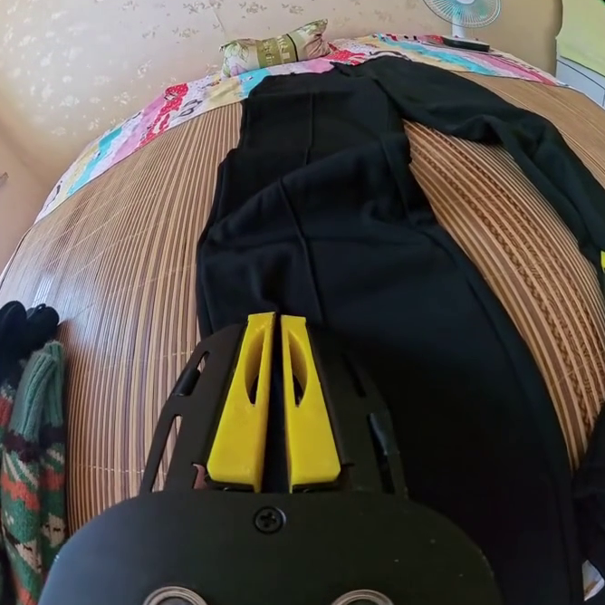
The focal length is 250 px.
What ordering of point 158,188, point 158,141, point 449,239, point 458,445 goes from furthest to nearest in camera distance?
point 158,141
point 158,188
point 449,239
point 458,445

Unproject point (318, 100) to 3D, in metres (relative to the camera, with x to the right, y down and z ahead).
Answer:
(0.048, -0.493, 0.518)

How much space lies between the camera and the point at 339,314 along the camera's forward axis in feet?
0.755

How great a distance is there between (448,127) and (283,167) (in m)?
0.319

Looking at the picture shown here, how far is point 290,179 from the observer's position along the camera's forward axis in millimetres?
292

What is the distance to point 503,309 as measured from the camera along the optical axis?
188 mm

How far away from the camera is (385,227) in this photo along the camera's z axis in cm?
26.7

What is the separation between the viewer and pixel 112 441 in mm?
214

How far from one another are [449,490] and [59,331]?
24.26 inches

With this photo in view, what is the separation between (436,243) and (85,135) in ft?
8.205

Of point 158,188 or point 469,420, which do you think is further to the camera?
point 158,188

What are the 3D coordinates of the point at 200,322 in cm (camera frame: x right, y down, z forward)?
(-10.8, 2.1, 25.7)

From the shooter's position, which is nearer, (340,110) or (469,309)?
(469,309)

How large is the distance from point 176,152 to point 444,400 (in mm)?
766

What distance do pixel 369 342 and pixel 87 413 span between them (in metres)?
0.357

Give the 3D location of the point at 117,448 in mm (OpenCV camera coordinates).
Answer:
(-207, 162, 209)

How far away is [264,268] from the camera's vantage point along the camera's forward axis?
270 mm

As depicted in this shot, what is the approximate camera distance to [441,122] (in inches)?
14.70

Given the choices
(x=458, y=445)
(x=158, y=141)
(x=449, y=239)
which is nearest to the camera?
(x=458, y=445)

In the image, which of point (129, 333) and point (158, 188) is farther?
point (158, 188)

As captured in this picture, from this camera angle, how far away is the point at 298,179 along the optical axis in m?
0.289

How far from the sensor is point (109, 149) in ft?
3.245

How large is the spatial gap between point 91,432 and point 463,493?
1.309 feet
